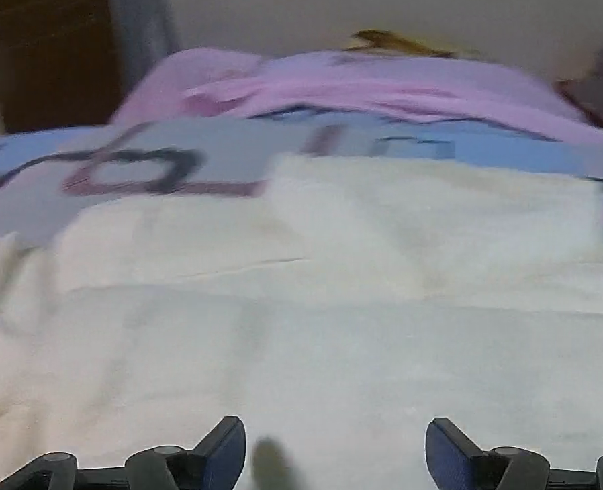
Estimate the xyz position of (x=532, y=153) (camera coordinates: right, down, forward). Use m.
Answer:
(0.211, -0.090, 0.426)

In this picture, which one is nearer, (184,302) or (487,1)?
(184,302)

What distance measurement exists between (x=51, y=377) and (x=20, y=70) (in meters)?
2.263

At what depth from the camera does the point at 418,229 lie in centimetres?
28.4

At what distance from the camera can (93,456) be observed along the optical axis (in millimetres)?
190

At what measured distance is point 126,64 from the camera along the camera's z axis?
1.732 metres

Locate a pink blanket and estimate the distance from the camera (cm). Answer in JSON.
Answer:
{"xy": [377, 91], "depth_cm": 63.0}

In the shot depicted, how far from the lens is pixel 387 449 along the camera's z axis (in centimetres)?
18.4

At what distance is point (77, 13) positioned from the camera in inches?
69.35

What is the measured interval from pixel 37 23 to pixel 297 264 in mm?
2161

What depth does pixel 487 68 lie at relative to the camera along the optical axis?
72.4 cm

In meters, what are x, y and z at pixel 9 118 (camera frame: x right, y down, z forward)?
(-1.432, -0.657, 2.113)

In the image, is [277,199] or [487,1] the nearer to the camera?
[277,199]

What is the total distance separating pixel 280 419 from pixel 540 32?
5.585 ft

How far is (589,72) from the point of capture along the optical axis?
146.8 centimetres

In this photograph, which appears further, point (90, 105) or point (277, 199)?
point (90, 105)

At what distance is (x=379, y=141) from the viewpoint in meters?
0.465

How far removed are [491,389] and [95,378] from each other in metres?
0.188
